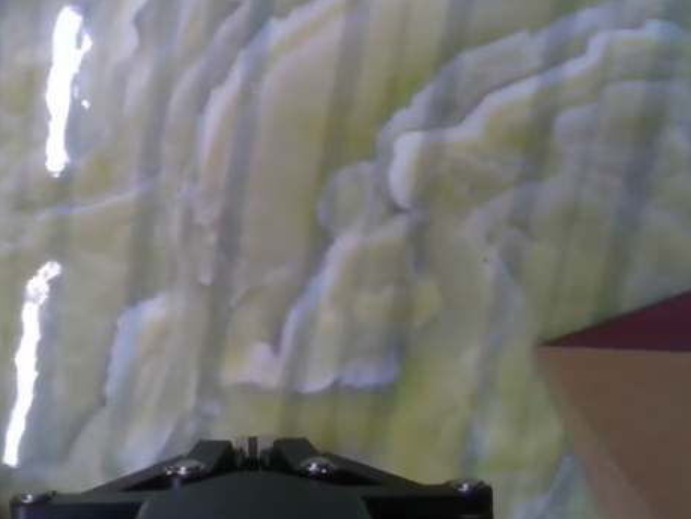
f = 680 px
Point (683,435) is 4 in above the table.
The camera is 12 in above the table.
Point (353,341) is 0 in above the table.
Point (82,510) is 8 in above the table.
